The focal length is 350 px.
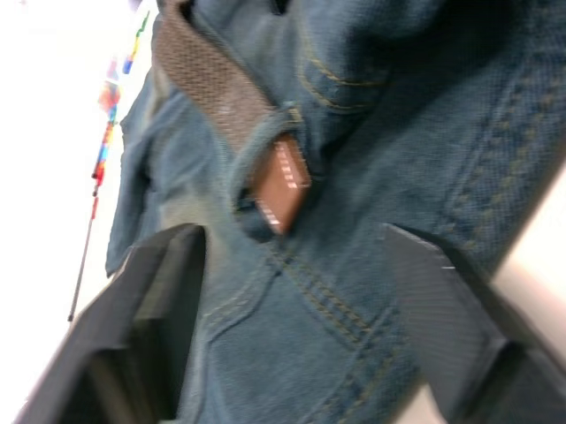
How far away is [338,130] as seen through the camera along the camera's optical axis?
119mm

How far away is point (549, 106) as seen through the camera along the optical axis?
85mm

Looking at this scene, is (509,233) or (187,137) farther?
(187,137)

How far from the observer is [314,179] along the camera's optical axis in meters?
0.133

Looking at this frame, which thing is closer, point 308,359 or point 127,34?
point 308,359

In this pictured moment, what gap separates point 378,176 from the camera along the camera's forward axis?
0.378ft

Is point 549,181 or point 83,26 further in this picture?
point 83,26

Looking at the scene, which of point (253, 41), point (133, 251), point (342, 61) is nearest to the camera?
point (133, 251)

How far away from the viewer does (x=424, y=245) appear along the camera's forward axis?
0.248 ft

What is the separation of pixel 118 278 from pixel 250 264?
0.113 meters

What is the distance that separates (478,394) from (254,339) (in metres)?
0.115

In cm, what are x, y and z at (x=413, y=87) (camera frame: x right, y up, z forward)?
(4.0, 3.8, 10.6)

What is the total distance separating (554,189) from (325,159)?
7.0 centimetres

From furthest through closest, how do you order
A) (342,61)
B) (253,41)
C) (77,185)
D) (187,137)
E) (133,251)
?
(77,185) > (187,137) > (253,41) > (342,61) > (133,251)

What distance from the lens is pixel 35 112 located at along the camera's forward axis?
2.257 feet

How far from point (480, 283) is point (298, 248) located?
86 mm

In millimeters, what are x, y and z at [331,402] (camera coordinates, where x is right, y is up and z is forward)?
(16, -64, 116)

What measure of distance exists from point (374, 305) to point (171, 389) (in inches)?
2.71

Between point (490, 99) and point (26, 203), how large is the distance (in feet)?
2.467

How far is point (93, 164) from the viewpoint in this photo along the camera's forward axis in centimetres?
71.3

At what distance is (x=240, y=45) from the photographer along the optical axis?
6.96 inches

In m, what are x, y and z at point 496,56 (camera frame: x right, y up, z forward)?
(0.059, 0.043, 0.094)

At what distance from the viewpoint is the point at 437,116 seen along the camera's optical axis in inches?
4.10
